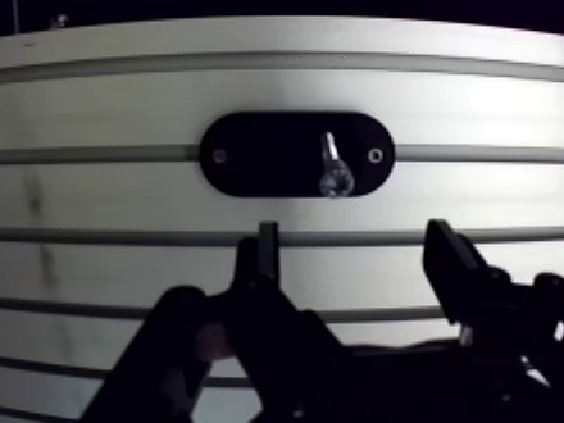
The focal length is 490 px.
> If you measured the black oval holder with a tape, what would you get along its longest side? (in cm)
10.5 centimeters
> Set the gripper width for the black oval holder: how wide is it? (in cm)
4.5 centimeters
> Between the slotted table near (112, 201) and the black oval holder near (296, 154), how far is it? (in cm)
11.0 centimeters
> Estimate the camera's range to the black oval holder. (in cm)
25.3 centimeters
